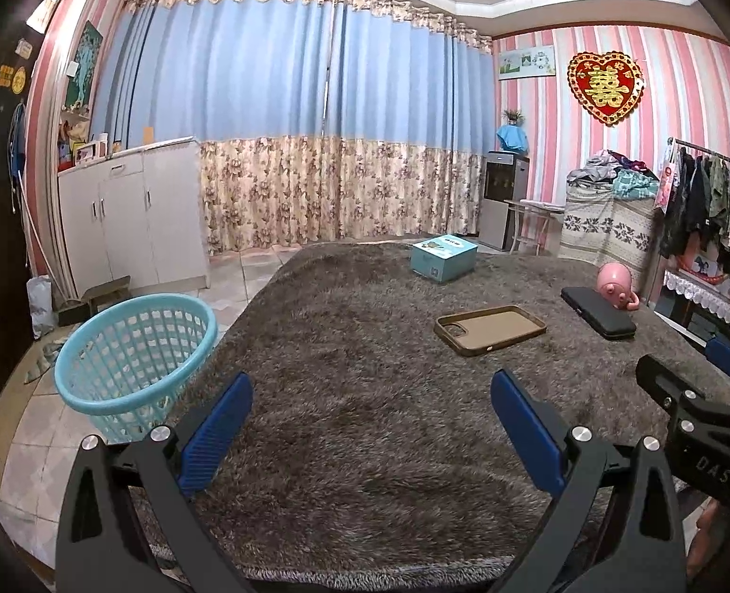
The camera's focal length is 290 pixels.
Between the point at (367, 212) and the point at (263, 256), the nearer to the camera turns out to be the point at (263, 256).
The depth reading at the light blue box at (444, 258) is 44.5 cm.
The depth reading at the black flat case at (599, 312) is 34.6 cm.
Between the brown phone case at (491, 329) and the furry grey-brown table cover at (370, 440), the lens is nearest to the furry grey-brown table cover.
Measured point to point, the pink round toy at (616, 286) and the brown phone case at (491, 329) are 29.1 cm apart.
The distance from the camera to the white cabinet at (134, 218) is 125.7 cm.
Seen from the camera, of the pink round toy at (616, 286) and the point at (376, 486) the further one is the pink round toy at (616, 286).
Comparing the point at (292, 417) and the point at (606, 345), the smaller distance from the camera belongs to the point at (292, 417).
